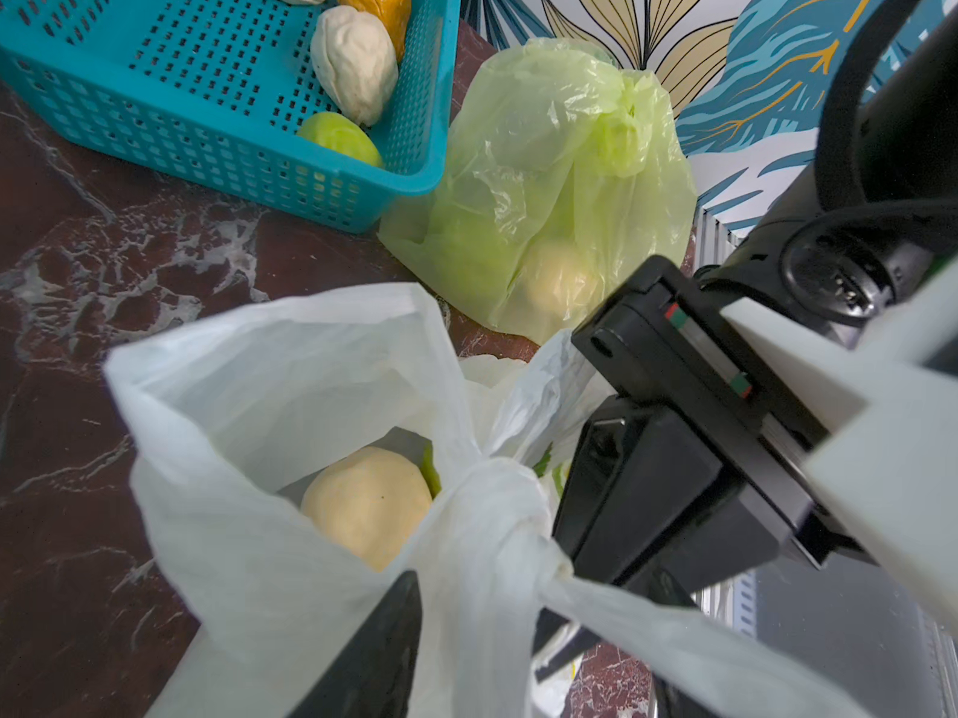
(1) Scanning the image from right to left, is the pale pear at <558, 282> passed before the cream pear at <366, 504>?
Solution: Yes
(2) Does a push to the right in the image carry the pale pear at <558, 282> toward or away from the cream pear at <366, 504>?
Solution: Away from
(3) For which would a laser rangefinder at the camera measure a shorter light flight time: the cream pear at <366, 504> or the pale pear at <558, 282>?
Solution: The cream pear
(4) First claim: the cream pear at <366, 504> is nearer the camera than the pale pear at <558, 282>. Second claim: the pale pear at <558, 282> is nearer the camera than the cream pear at <366, 504>. Which is true, the first claim or the second claim?
Solution: The first claim
